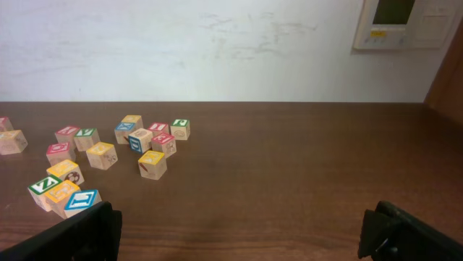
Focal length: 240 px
> If the image gets a direction arrow showing which way the gripper must move to reach the red-faced cube seen at (60, 152), does it point right or left?
left
> Where would you grab the green-faced cube seen at (39, 188), its right or left side, to pull it out toward the nearest side edge of the image?
left
> If an object at the centre and the green-faced cube seen at (39, 188) were listed from right to left, would the green-faced cube seen at (39, 188) be listed before or after the centre object?
after
> Someone facing the camera is told to glance toward the blue-faced cube seen at (84, 199). With 12 o'clock straight ahead, should they glance nearer 3 o'clock or 9 o'clock?
3 o'clock
> Suppose the planner flips the frame vertically. Which side, right or left, holds the blue-faced cube seen at (84, 199)?
left
> Would moving the gripper left in the camera's view bring it closer to the red-faced cube seen at (60, 152)?
yes
